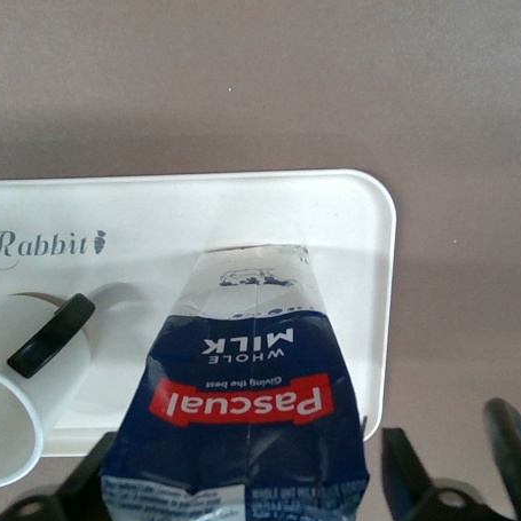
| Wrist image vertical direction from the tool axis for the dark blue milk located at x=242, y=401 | up |
